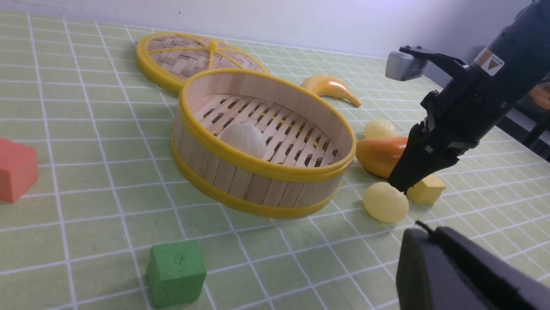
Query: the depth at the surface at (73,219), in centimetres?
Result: 32 centimetres
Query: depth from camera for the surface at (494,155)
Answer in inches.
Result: 31 inches
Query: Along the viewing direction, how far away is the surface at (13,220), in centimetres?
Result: 31 centimetres
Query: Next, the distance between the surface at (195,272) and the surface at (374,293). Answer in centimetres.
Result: 18 centimetres
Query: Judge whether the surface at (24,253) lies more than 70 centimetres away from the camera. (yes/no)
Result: no
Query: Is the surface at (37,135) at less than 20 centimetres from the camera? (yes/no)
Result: no
